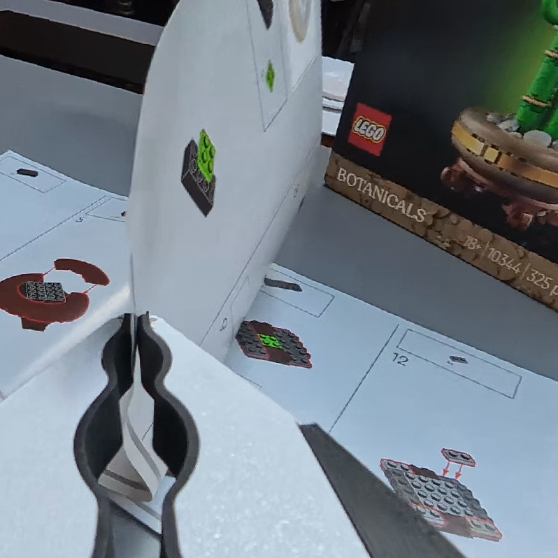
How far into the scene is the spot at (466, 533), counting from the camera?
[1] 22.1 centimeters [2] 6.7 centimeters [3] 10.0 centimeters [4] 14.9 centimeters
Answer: [1]
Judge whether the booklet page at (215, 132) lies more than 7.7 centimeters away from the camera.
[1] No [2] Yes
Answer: [2]
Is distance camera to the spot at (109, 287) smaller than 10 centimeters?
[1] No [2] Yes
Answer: [1]
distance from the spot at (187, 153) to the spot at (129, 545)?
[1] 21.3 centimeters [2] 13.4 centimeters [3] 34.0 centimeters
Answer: [2]
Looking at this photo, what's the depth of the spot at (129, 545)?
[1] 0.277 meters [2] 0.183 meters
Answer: [2]
